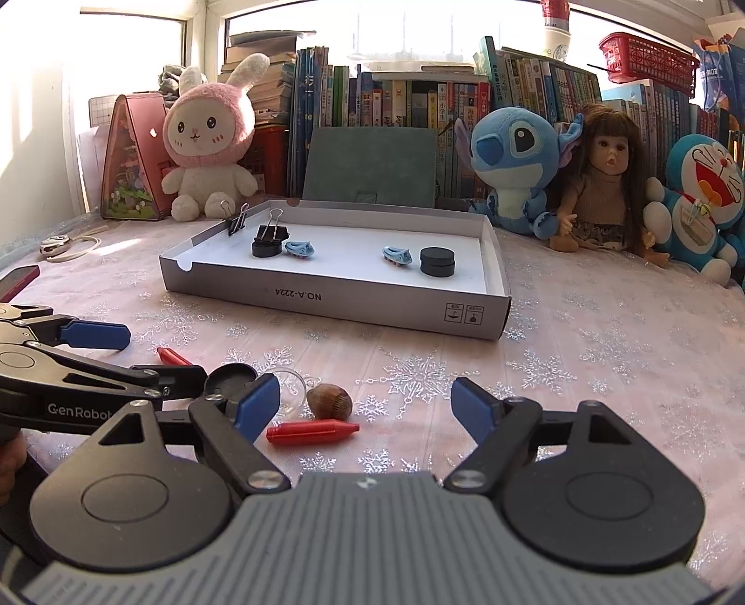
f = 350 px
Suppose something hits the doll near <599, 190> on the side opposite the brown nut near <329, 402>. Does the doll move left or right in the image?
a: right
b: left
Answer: b
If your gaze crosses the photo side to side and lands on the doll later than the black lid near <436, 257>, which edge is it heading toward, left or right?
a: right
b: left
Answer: a
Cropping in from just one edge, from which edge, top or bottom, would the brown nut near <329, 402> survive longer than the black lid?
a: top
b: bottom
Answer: a
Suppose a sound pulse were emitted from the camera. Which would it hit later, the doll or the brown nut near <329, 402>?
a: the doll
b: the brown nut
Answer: a
